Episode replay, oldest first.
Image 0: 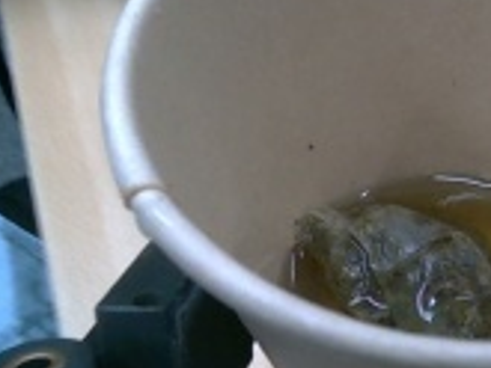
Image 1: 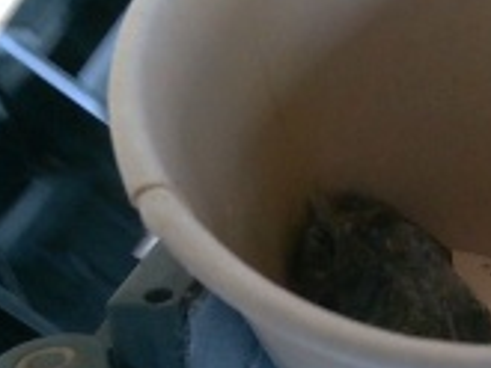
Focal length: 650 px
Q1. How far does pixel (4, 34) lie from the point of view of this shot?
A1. 47.5 centimetres

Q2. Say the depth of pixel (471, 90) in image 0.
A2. 11.0 centimetres

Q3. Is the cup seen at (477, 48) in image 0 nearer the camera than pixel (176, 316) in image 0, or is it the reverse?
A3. pixel (176, 316) in image 0

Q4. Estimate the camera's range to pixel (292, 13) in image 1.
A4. 9.1 centimetres

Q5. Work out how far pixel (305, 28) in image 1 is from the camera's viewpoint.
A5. 9.3 centimetres

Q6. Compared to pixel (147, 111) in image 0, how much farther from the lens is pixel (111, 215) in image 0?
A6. 18.7 centimetres

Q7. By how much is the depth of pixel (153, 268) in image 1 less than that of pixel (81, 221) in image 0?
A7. 17.6 centimetres

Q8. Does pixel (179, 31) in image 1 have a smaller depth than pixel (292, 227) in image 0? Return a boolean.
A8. true

